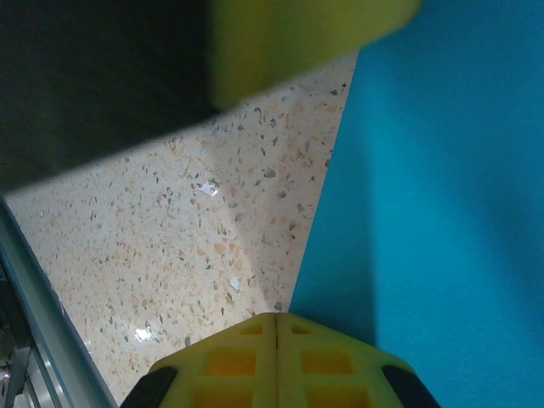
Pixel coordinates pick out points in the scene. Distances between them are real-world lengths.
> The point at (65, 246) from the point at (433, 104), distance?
Roughly 22.0 centimeters.
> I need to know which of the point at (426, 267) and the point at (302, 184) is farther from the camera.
The point at (302, 184).
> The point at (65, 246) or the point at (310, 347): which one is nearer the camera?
The point at (310, 347).
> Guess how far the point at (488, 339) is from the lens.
Roughly 6.4 centimeters.
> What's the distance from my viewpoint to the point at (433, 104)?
Roughly 7.1 centimeters.
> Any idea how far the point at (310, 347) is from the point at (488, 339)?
Roughly 3.5 centimeters.
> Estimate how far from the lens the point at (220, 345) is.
Roughly 7.3 centimeters.
